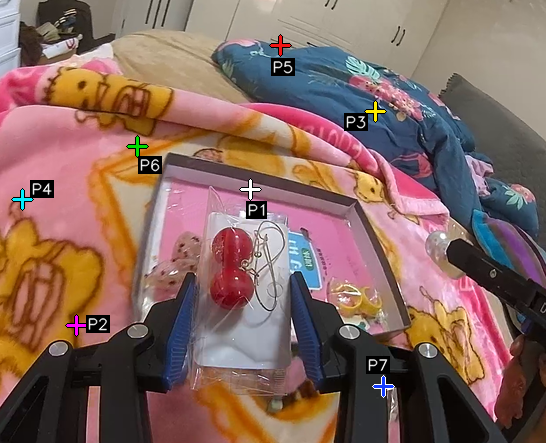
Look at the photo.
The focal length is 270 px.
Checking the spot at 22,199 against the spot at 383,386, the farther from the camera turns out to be the spot at 22,199.
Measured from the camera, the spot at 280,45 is 2214 mm away.
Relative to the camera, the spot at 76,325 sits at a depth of 169 mm.
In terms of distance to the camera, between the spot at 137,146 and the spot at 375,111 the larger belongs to the spot at 375,111.
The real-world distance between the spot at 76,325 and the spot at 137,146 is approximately 277 mm.
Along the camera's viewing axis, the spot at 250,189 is 379 mm out.
